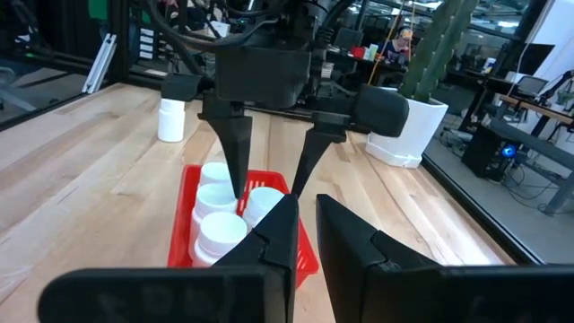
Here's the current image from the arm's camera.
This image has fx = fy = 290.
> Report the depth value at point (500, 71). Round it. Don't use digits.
Three hundred forty-four centimetres
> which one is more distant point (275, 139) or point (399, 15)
Point (399, 15)
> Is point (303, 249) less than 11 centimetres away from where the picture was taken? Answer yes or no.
No
